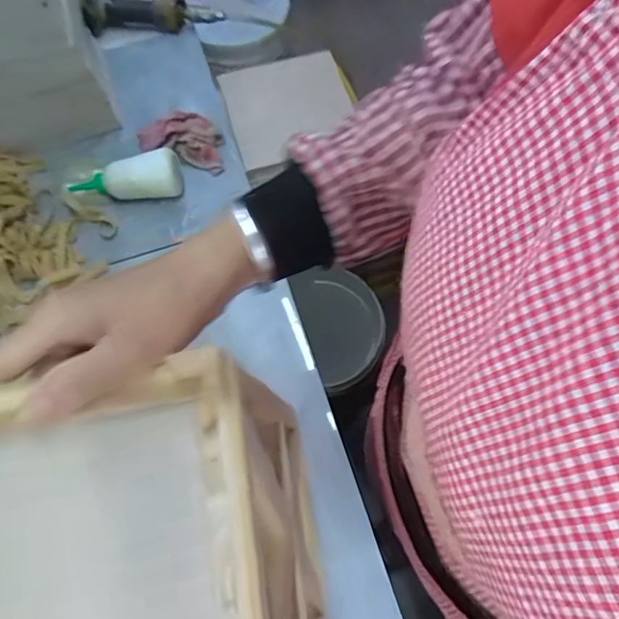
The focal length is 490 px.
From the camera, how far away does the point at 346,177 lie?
27.8 cm

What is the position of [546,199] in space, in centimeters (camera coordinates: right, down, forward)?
(7.5, -3.5, 15.4)

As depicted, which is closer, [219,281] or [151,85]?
[219,281]

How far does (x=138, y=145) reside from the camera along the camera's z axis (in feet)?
2.429

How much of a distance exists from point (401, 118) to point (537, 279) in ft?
0.595

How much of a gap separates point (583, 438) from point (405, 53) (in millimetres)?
1998

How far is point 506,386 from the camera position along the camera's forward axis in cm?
15.4

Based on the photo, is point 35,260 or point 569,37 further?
point 35,260

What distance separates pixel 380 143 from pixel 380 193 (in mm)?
31

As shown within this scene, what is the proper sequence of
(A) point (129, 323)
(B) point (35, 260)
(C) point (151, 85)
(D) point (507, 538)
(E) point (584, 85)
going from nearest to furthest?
1. (E) point (584, 85)
2. (D) point (507, 538)
3. (A) point (129, 323)
4. (B) point (35, 260)
5. (C) point (151, 85)

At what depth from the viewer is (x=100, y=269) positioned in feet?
2.207

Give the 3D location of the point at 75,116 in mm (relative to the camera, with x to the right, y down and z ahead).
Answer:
(-348, -287, 725)

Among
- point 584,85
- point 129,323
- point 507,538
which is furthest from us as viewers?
point 129,323

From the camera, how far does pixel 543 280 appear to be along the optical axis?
14.5 centimetres

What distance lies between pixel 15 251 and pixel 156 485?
1.748ft

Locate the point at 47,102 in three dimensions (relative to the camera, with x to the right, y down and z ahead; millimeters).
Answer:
(-374, -296, 696)

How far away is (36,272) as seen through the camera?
26.23 inches

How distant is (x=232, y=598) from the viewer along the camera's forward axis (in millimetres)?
221

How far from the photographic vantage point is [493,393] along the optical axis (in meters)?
0.157

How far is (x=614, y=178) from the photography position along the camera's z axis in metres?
0.135

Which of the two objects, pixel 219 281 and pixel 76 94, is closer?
pixel 219 281

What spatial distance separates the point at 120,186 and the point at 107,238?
0.075 m

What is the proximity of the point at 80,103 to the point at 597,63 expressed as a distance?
2.421 ft
